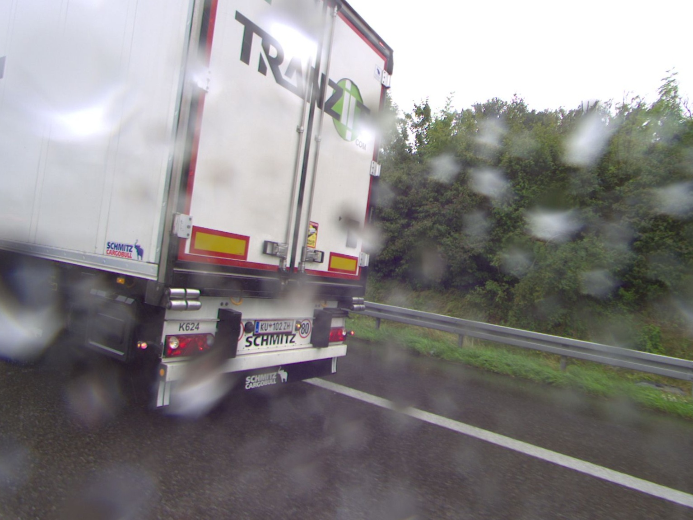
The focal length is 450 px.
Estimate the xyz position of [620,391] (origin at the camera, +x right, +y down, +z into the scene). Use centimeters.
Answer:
(448, 208, 697)

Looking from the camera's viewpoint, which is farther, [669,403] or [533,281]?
[533,281]

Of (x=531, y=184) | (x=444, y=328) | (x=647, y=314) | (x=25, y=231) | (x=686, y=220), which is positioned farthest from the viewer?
(x=531, y=184)

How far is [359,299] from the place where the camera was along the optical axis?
16.8ft

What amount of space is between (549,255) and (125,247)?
398 inches

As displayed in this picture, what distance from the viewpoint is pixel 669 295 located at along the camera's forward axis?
10446 mm

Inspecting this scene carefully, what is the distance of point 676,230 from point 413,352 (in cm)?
734

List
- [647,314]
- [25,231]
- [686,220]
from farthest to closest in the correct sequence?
[647,314] → [686,220] → [25,231]

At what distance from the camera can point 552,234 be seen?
12008 mm

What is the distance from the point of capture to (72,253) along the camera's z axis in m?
3.95

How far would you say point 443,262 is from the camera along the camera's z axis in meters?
13.7

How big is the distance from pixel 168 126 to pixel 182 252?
0.86 m

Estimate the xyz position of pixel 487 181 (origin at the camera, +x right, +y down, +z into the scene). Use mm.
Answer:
(4142, -2214, 12868)

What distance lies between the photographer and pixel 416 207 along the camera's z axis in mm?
13839

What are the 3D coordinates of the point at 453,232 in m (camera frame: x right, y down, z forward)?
(3.72, -0.90, 15.22)

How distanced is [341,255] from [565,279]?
308 inches

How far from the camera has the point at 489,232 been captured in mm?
12359

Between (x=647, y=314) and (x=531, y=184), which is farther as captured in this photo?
(x=531, y=184)

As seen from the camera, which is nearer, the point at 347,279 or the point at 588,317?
the point at 347,279

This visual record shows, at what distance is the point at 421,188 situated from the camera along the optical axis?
13725 mm

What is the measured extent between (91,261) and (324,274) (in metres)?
2.03

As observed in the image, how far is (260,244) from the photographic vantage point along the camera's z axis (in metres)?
3.83

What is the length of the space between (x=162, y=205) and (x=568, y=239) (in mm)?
11265
